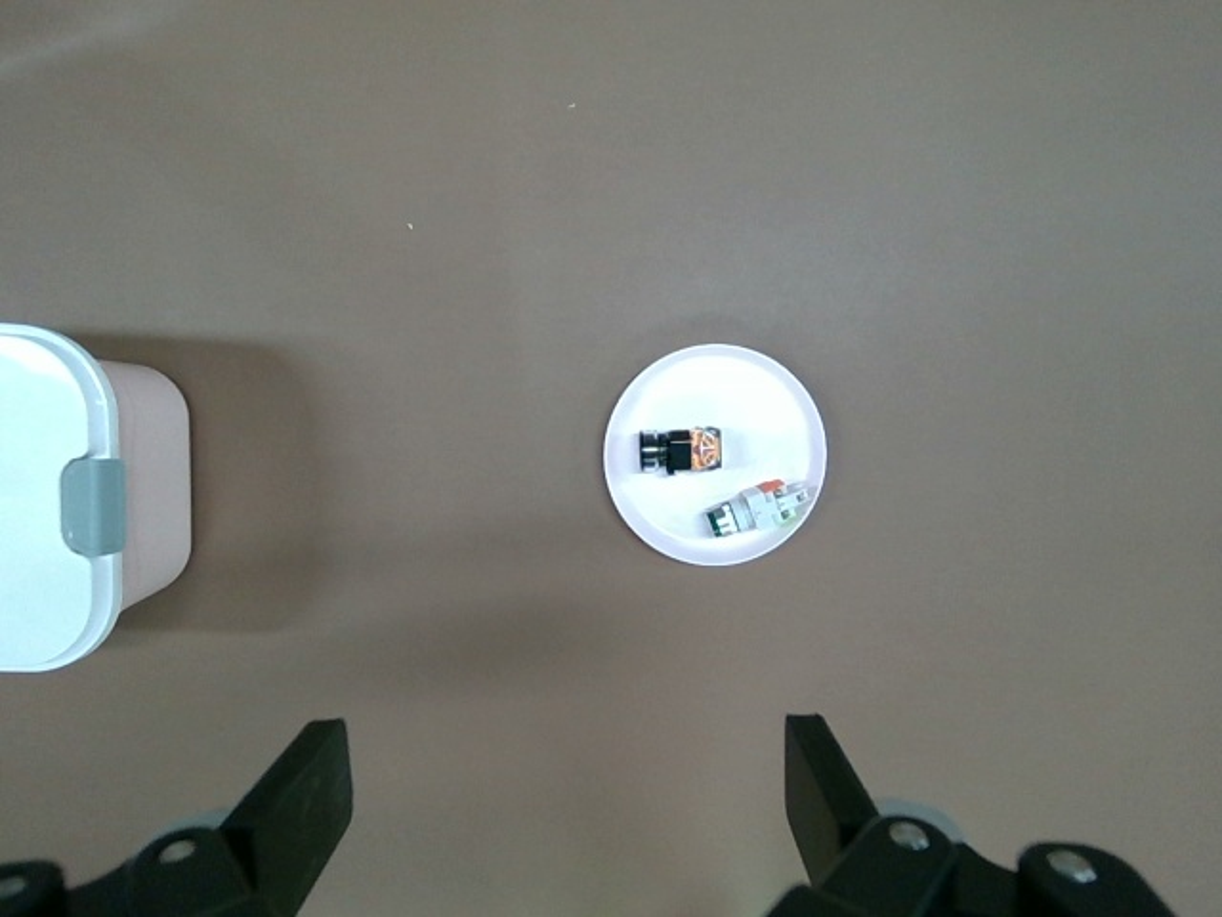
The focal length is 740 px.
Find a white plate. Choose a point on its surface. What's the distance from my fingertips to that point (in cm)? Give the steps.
Where the fingertips would meet: at (566, 730), depth ≈ 16.4 cm
White plate: at (736, 390), depth ≈ 62.2 cm
Ahead = object depth - fingertip depth = 62.2 - 16.4 = 45.8 cm
Right of the fingertips ≈ 11.2 cm
Down from the fingertips ≈ -11.9 cm
Total distance = sqrt(ahead^2 + right^2 + down^2) = sqrt(45.8^2 + 11.2^2 + (-11.9)^2) = 48.6 cm
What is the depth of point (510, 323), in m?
0.626
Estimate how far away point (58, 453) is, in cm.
48.6
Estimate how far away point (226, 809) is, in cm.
67.2
